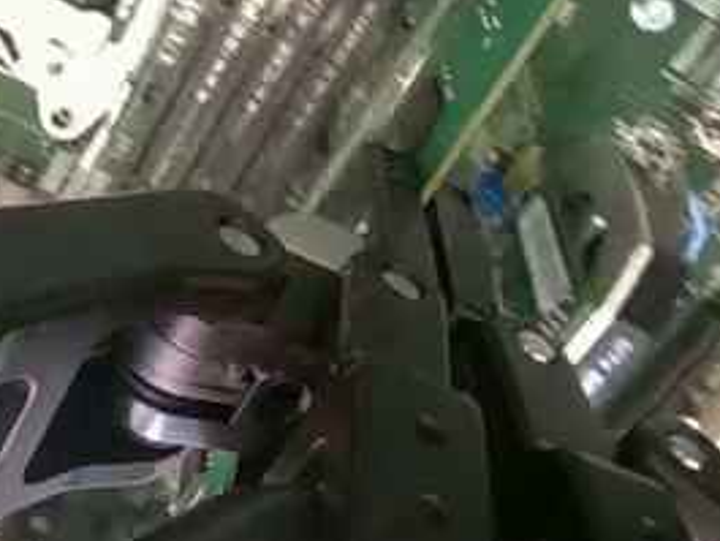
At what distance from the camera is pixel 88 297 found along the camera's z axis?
9.8 cm

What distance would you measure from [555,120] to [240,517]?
159 millimetres

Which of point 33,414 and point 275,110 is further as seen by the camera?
point 275,110

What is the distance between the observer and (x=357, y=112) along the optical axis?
22.6 centimetres

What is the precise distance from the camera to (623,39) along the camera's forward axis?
21.9 cm

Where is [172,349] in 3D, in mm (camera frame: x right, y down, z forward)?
(-20, 8, 113)

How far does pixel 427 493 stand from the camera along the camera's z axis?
0.286ft

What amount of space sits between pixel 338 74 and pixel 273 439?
118mm

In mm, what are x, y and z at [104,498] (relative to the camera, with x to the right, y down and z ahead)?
(-69, 61, 288)

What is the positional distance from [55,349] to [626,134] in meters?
0.160

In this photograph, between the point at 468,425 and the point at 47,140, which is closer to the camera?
the point at 468,425

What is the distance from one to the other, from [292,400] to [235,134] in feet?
0.385

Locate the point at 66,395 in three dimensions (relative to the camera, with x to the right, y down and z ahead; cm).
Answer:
(-3.0, 1.3, 10.8)

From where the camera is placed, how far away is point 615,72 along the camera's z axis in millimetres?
222

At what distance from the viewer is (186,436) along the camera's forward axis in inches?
4.46

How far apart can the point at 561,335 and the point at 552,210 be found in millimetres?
32

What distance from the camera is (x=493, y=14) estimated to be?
0.563ft

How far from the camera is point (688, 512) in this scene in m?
0.118

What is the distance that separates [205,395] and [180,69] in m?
0.121

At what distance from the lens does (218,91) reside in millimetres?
224
